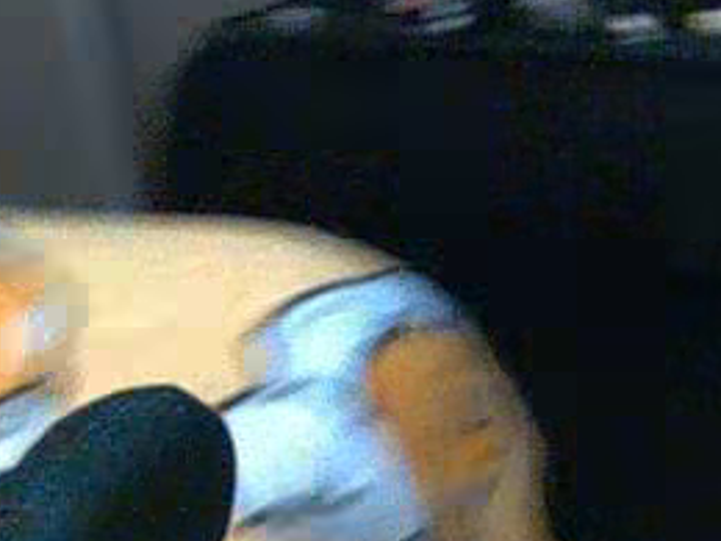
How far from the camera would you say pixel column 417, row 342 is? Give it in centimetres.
57.7 centimetres

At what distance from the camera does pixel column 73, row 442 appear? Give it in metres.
0.089 metres

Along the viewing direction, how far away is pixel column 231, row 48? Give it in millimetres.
1000 millimetres

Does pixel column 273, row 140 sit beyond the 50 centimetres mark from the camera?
Yes

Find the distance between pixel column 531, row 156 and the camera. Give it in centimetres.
93.6 centimetres

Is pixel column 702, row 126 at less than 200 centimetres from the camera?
Yes

